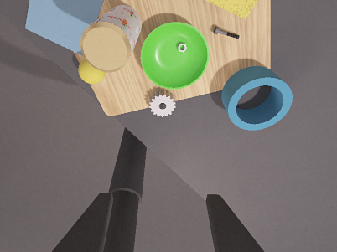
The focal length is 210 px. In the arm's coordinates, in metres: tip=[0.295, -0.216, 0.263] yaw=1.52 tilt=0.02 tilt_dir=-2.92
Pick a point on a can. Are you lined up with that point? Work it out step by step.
Can: pixel (112, 39)
Going straight down, the gripper lands at: (162, 37)
Gap right in the picture ≈ -0.051 m
Gap up in the picture ≈ 0.030 m
Picture right, in the arm's axes = (cos(yaw), sin(yaw)) = (cos(1.52), sin(1.52)) = (0.051, 0.999)
Picture up, in the arm's axes = (-sin(yaw), cos(yaw)) = (-0.999, 0.051)
Move = gap right · picture right + gap up · picture up = -0.051 · (0.051, 0.999) + 0.030 · (-0.999, 0.051) = (-0.033, -0.049) m
Target = tip + move = (0.295, -0.216) + (-0.033, -0.049) = (0.262, -0.265) m
Distance to move = √((-0.033)² + (-0.049)²) = 0.059 m
Lined up (within 0.02 m)? 0.059 ≥ 0.02, so no
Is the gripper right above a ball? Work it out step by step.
Ball: pixel (90, 73)
Going straight down, the gripper lands at: (162, 37)
Gap right in the picture ≈ -0.113 m
Gap up in the picture ≈ -0.047 m
Picture right, in the arm's axes = (cos(yaw), sin(yaw)) = (cos(1.52), sin(1.52)) = (0.051, 0.999)
Picture up, in the arm's axes = (-sin(yaw), cos(yaw)) = (-0.999, 0.051)
Move = gap right · picture right + gap up · picture up = -0.113 · (0.051, 0.999) + (-0.047) · (-0.999, 0.051) = (0.041, -0.115) m
Target = tip + move = (0.295, -0.216) + (0.041, -0.115) = (0.336, -0.331) m
Distance to move = √(0.041² + (-0.115)²) = 0.122 m
Lined up (within 0.02 m)? 0.122 ≥ 0.02, so no
